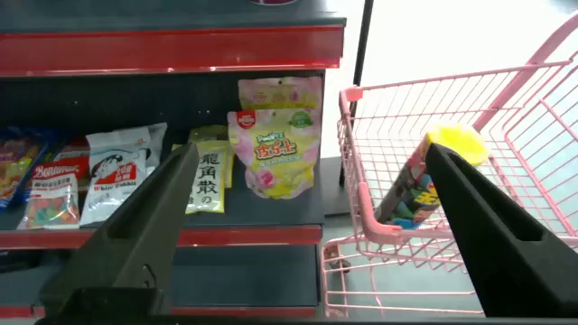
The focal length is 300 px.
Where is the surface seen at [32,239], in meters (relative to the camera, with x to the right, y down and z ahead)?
(-0.527, 0.156, 0.622)

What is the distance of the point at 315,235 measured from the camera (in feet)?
1.97

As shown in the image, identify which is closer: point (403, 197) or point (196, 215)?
point (403, 197)

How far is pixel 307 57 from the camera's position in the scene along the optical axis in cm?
29.5

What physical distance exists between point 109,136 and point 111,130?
10.7 cm

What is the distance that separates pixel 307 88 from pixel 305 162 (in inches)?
6.04

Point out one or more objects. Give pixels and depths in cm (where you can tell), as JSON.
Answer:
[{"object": "pink-and-green pouch", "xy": [275, 148], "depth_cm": 56.2}, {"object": "pink cart", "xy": [362, 208]}]

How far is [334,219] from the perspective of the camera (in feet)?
3.90

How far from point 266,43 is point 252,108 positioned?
0.34 m

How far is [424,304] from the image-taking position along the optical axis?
0.94 metres

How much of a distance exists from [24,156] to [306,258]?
78.8cm

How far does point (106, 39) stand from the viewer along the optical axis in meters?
0.29

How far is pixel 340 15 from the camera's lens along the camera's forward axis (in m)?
0.28

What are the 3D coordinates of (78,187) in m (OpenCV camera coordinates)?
(-0.455, 0.050, 0.650)

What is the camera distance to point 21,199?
0.66 m

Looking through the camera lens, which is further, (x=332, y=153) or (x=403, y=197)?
(x=332, y=153)

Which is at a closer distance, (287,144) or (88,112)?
(287,144)

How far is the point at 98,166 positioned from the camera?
660 mm
